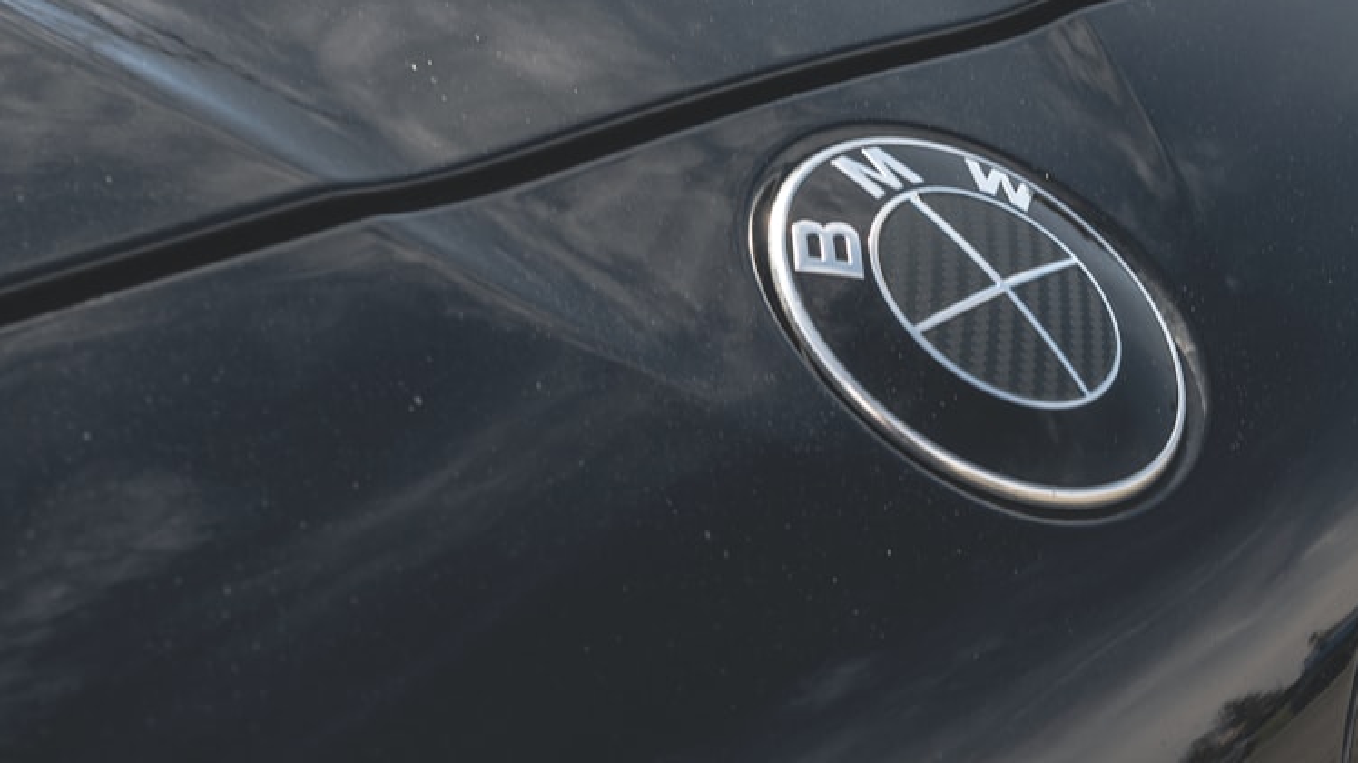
Q: what length is the bmw emblem near <974, 320>
Use cm. Leave out the unit.
A: 7.9
Q: how long is the chrome ring of emblem near <910, 433> actually, not in the image
Use cm. Leave out the unit.
A: 7.6
Q: camera to the bmw emblem near <974, 320> distance pls
Use cm. Leave out the unit.
A: 49.1
